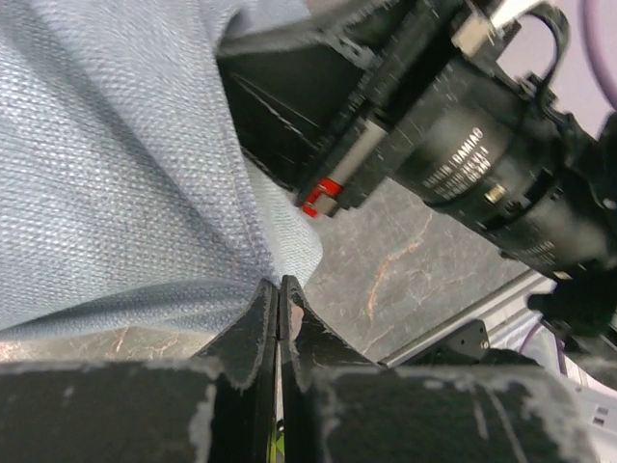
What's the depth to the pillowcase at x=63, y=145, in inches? approximately 6.0 inches
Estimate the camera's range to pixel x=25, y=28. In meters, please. approximately 0.147 meters
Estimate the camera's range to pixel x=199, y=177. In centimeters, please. approximately 15.0 centimeters
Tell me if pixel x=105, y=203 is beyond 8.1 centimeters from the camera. yep
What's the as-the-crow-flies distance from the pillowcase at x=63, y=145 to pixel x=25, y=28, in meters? approximately 0.044 meters
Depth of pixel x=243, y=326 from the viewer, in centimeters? approximately 9.7 centimeters
